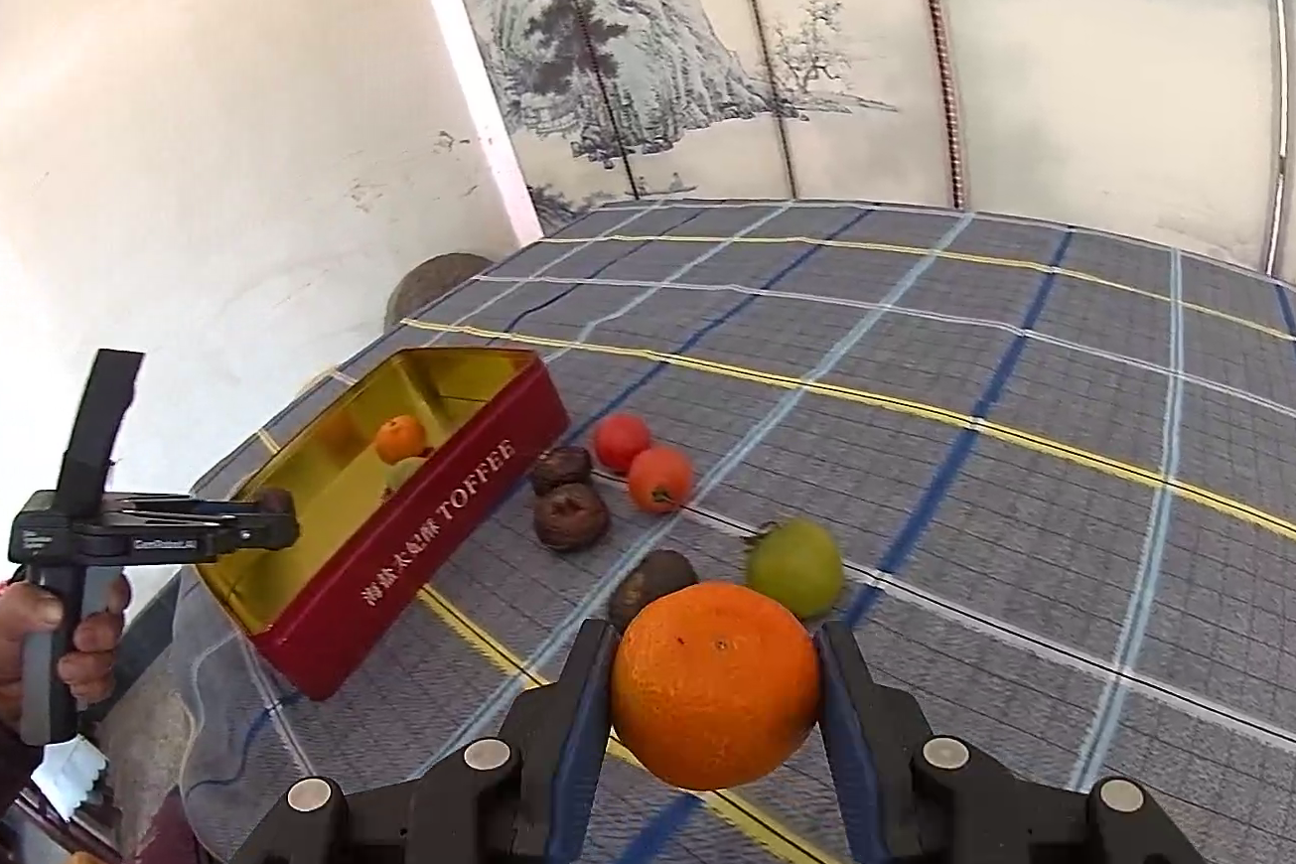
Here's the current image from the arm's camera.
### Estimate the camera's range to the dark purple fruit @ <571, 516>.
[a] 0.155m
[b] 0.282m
b

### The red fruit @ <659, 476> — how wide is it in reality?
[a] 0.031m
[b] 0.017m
a

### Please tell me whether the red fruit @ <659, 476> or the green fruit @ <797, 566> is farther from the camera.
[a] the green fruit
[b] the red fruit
b

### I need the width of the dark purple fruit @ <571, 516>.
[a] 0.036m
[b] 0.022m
a

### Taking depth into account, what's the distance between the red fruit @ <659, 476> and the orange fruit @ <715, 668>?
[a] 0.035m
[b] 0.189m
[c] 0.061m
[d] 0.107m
b

